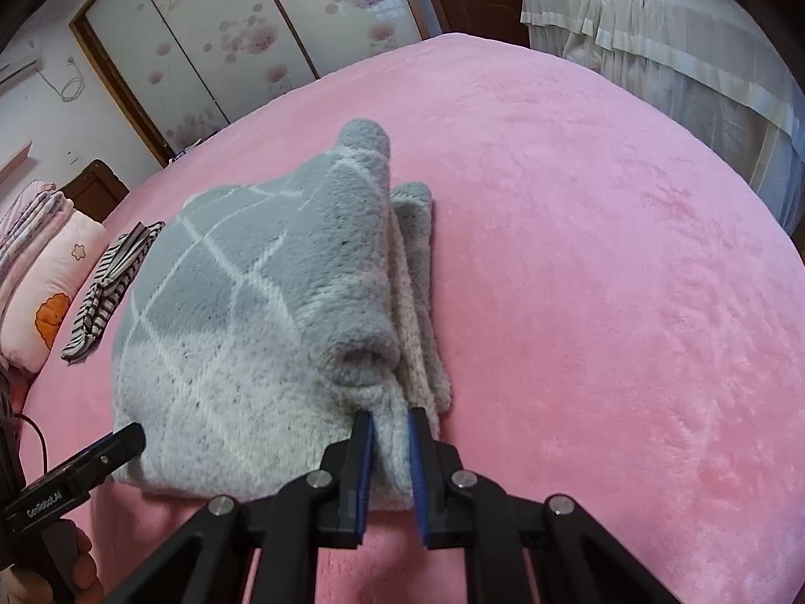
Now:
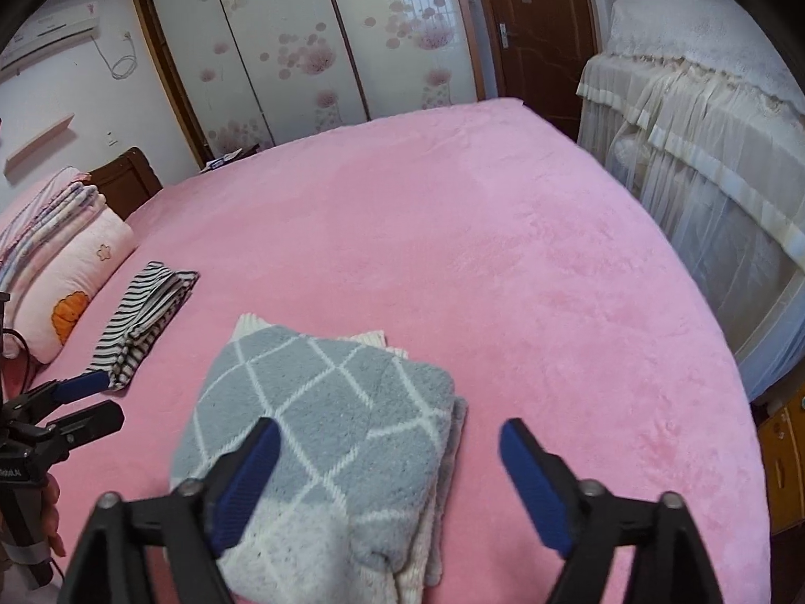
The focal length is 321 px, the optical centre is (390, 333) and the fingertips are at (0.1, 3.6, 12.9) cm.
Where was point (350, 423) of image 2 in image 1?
[280, 213]
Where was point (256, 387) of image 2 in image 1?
[189, 229]
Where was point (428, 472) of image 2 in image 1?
[371, 212]
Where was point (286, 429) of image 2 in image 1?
[211, 244]
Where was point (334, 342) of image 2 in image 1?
[275, 180]
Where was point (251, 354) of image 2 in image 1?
[189, 211]
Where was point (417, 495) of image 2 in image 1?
[371, 244]
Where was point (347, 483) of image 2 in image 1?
[278, 270]
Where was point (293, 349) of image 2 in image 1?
[232, 195]
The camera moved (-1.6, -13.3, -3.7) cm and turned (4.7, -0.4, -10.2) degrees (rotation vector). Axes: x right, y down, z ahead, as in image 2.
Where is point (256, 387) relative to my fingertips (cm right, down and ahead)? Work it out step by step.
Same point in image 1: (189, 229)
Lens distortion: too large to triangulate
Estimated depth ≈ 25.5 cm
Right of the camera ≈ -11.5 cm
Down from the camera ≈ 4.7 cm
Offset = (right, down, depth) - fingertips = (-11.5, 4.7, 25.5) - (0.1, 3.6, 12.9) = (-11.6, 1.1, 12.6) cm
Between the fingers? no
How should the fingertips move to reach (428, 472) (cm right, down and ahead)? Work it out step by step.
Same point in image 1: (371, 212)
Lens distortion: small
With the camera's turn undone = (371, 212) rotated by (-4.7, 0.4, 10.2) degrees = (393, 240)
Parallax in y = 240 - 472 = -232 px
Pixels from centre = 240 - 333 = -93 px
Depth = (focal length · move down - pixels from centre · move ahead) / parallax = (321 · (-13.3) - (-93) · (-3.7)) / (-232) = (-4269.3 - 344.1) / (-232) = -4613.4 / (-232) = 19.9 cm
Right of the camera ≈ 2.5 cm
Down from the camera ≈ 9.3 cm
Offset = (right, down, depth) - fingertips = (2.5, 9.3, 19.9) - (0.1, 3.6, 12.9) = (2.4, 5.7, 7.0) cm
Between the fingers? no
